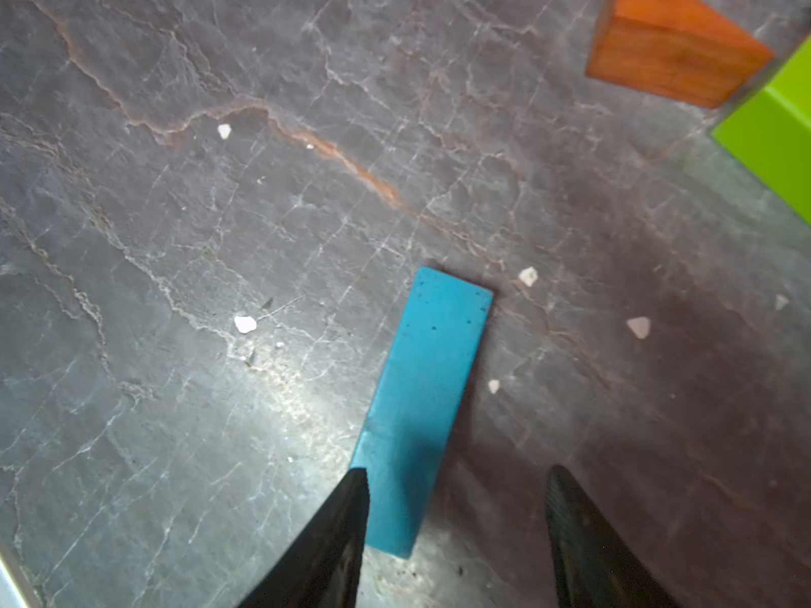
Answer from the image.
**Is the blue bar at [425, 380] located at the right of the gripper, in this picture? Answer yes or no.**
No.

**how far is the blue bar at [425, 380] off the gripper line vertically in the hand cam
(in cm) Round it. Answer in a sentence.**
The TCP, moving up or down in the tool frame to center on the blue bar at [425, 380], needs to go 1 cm up.

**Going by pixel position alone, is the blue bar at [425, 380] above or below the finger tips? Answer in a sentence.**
In the camera image, the blue bar at [425, 380] is above the finger tips.

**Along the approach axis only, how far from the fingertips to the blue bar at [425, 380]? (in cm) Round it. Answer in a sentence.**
The gripper's remaining advance to be level with the blue bar at [425, 380] is 3 cm.

